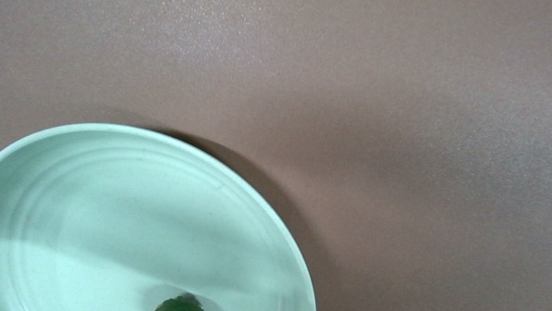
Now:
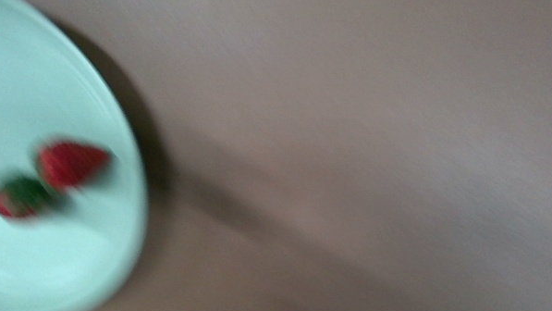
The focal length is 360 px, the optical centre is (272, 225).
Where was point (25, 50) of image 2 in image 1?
[164, 172]
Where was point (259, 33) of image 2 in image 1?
[426, 113]
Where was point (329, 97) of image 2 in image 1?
[512, 169]
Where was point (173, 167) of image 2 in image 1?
[327, 266]
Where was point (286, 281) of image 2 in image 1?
out of view
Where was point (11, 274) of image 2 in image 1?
out of view
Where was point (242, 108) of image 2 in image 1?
[406, 195]
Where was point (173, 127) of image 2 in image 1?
[326, 225]
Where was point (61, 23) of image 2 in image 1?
[198, 137]
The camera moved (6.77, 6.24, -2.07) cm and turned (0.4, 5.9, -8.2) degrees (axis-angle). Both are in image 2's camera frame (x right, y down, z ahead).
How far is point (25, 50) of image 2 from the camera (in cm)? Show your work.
Match in image 1: (164, 172)
Lens distortion: small
Without the rotation = (164, 172) rotated by (-0.4, -5.9, 8.2) degrees = (131, 155)
Parallax in x = 131 - 25 = 106 px
Pixels from centre = 131 - 272 = -141 px
Depth = (focal length * move right - pixels from centre * move ahead) / parallax = (360 * 6.77 - (-141) * (-2.07)) / 106 = (2437.2 - 291.87) / 106 = 2145.33 / 106 = 20.2 cm
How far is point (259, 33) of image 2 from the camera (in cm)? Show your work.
Match in image 1: (426, 113)
Lens distortion: small
Without the rotation = (426, 113) rotated by (-0.4, -5.9, 8.2) degrees = (397, 140)
Parallax in x = 397 - 259 = 138 px
Pixels from centre = 397 - 272 = 125 px
Depth = (focal length * move right - pixels from centre * move ahead) / parallax = (360 * 6.77 - 125 * (-2.07)) / 138 = (2437.2 - (-258.75)) / 138 = 2695.95 / 138 = 19.5 cm
